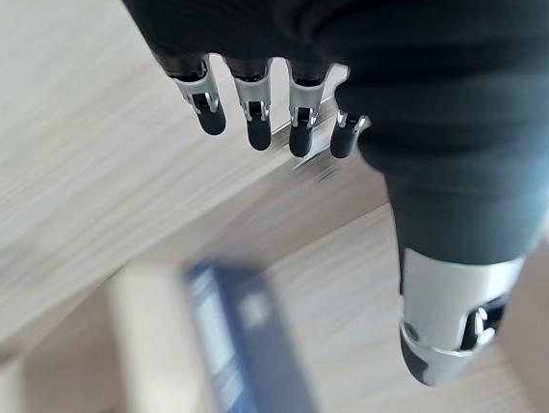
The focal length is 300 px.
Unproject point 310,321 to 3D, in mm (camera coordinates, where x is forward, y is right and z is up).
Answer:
(576, 71, -227)

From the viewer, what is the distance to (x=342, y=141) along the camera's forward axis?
0.157 m

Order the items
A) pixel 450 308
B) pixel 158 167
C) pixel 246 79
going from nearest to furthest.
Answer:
pixel 450 308 < pixel 246 79 < pixel 158 167

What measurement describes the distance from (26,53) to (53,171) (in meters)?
0.090

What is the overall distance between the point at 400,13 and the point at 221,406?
42.6 cm

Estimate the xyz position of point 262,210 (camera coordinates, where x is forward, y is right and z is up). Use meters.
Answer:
(0.370, -0.015, -0.006)

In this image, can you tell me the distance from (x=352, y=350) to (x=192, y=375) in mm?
310

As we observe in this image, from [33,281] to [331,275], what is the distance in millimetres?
455

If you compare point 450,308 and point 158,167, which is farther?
point 158,167

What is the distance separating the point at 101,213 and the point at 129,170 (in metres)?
0.061

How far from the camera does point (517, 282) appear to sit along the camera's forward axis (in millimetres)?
315

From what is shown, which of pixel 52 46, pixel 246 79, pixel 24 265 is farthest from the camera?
pixel 24 265

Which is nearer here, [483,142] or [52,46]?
[483,142]

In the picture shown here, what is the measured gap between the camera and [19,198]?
0.841 feet

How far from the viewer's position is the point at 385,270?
1.763ft

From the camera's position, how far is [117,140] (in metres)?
0.242

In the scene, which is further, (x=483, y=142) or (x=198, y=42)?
(x=198, y=42)

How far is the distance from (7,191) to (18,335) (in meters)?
0.288

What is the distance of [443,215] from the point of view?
60 millimetres

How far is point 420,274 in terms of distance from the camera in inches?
2.87

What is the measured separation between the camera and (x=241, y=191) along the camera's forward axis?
0.319m

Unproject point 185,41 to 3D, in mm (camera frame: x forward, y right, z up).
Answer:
(76, -21, 39)

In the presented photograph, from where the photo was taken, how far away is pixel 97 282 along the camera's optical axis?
365mm
